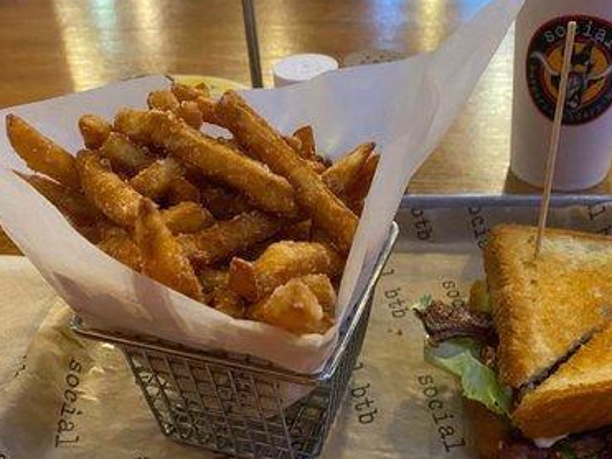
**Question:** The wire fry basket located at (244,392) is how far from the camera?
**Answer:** 47.3cm

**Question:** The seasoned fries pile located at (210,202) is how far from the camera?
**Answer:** 48.2cm

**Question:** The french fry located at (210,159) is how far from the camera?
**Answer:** 46.5cm

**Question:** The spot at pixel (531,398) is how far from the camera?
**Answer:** 49.2cm

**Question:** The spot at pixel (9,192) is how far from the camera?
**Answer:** 44.5cm

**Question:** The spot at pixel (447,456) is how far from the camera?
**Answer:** 50.7cm

